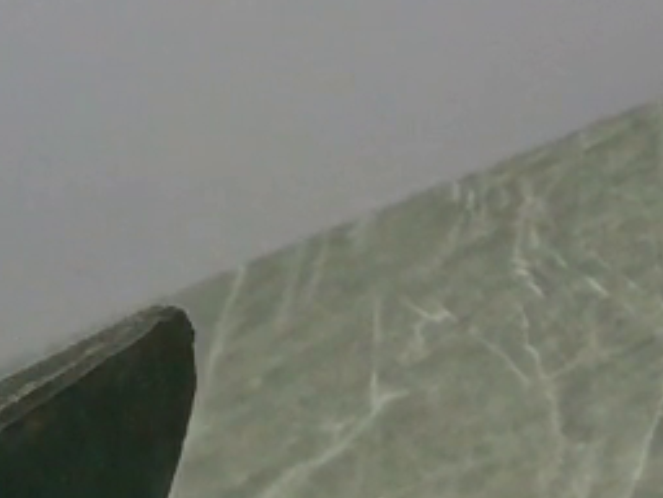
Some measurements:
Distance from camera to point (32, 390): does it exceed 5.1 cm? (yes/no) Yes
Please report the distance between the lens and point (488, 201). ~77.3 cm
Find the depth of point (71, 239). ~81.3 cm
What is the depth value of point (534, 465)? ~57.1 cm
Next, the distance between point (9, 348) and point (462, 123). ~35.6 cm
